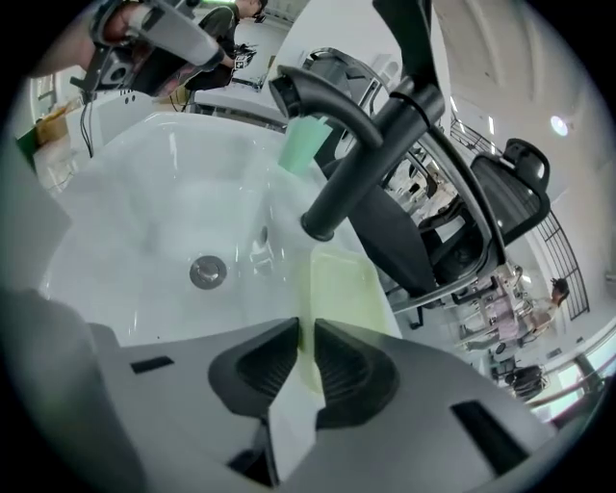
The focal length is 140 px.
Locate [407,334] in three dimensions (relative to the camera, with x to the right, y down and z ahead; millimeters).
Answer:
(685, 615, 812)

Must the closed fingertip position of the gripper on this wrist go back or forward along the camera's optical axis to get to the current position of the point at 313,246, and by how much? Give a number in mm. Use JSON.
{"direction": "forward", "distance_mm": 59}

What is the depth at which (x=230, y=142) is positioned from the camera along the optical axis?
0.758 ft

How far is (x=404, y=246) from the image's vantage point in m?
0.381

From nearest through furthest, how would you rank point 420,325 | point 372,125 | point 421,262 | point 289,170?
1. point 372,125
2. point 289,170
3. point 421,262
4. point 420,325

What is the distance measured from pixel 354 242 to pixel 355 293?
0.252 ft

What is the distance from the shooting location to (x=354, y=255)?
158 mm

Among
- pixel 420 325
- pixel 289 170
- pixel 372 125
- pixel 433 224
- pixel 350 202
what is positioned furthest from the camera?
pixel 420 325

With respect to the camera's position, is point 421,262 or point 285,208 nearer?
point 285,208

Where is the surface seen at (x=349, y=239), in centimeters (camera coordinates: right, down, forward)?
(5.6, -1.1, 19.8)

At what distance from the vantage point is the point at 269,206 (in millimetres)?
178

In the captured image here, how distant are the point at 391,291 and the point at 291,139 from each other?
3.231ft

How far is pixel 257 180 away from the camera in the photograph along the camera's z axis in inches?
7.98

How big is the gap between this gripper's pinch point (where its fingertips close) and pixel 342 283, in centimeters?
6.0

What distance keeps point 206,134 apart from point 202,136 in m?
0.011

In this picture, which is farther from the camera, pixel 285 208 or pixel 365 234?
pixel 365 234

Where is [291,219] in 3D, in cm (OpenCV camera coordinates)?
(-2.3, -3.4, 17.7)

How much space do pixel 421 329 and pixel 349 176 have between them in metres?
1.374

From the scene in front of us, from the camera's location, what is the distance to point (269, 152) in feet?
0.831

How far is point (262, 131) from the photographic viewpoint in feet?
0.987

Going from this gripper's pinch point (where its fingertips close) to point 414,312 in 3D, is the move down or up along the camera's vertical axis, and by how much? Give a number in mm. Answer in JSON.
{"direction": "down", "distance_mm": 470}

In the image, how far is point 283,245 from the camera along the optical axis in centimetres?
15.2

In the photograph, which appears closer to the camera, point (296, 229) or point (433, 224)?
point (296, 229)

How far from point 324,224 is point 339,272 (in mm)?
55

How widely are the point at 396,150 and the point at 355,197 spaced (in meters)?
0.055

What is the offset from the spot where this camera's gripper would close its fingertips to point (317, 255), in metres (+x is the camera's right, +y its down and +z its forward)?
(0.014, -0.044, 0.041)

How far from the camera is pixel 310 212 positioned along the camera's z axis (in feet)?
0.548
